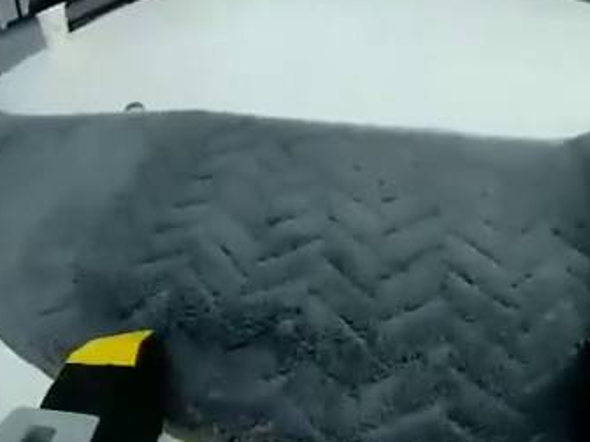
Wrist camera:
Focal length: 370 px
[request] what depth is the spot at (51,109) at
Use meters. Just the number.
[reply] 0.343
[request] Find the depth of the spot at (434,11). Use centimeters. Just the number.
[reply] 45.1
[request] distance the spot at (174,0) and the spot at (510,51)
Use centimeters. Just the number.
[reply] 76.9
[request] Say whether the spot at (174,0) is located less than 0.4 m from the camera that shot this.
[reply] No.
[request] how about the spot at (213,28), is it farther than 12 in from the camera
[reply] Yes.
